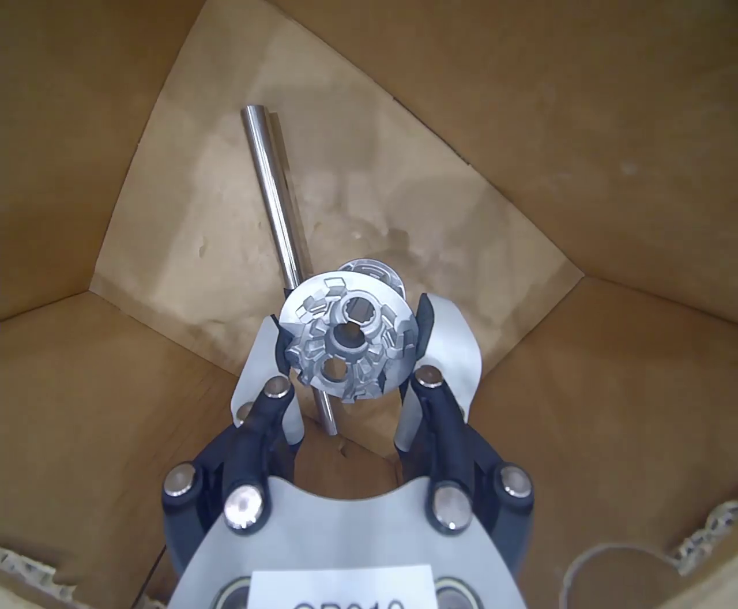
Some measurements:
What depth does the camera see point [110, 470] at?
13.4 centimeters
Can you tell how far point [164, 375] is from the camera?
19.4 centimeters
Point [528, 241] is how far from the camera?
19.6 centimeters
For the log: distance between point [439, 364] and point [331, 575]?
6.2 centimeters
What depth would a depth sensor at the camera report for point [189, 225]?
18.8 centimeters
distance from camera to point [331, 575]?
6.1 centimeters
